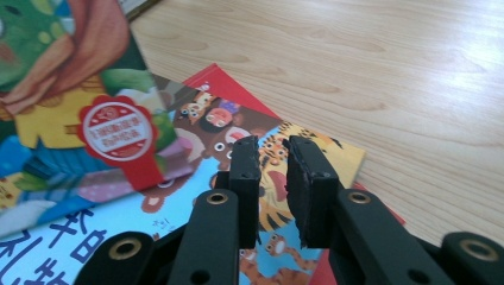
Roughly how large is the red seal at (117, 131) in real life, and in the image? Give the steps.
Real size ≈ 4.1 cm
Edges: (86, 107), (154, 160)
Apparent size = √((154 − 86)² + (160 − 107)²) = 86 px
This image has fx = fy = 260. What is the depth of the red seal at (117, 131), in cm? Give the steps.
Distance from the camera = focal length × real size / apparent size = 260 × 4.1 / 86 = 12.4 cm
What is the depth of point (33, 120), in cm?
11.9
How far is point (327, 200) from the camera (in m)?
0.073
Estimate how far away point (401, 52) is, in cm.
20.4
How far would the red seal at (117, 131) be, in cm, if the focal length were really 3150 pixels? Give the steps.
Distance from the camera = focal length × real size / apparent size = 3150 × 4.1 / 86 = 150.2 cm
